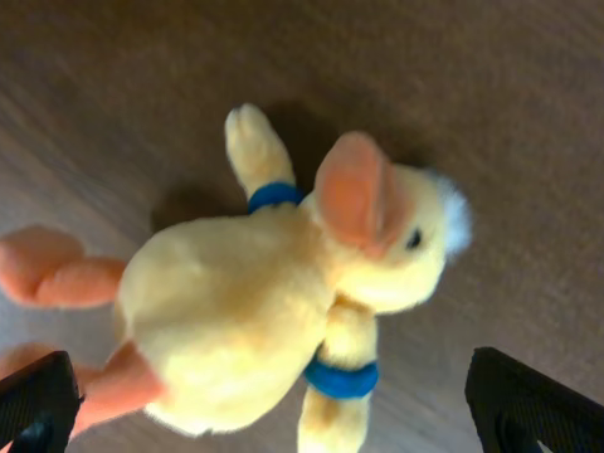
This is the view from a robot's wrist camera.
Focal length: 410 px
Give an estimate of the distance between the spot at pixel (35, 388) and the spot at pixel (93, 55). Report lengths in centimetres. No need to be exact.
14 centimetres or so.
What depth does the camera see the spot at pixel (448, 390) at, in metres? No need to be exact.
0.18 metres from the camera.
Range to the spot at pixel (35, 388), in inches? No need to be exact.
Around 3 inches.
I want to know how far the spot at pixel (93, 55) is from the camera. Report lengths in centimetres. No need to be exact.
Roughly 16 centimetres from the viewpoint.
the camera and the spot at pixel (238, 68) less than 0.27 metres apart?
yes
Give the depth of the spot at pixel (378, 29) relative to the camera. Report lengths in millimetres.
The camera is 167 millimetres from the spot at pixel (378, 29).
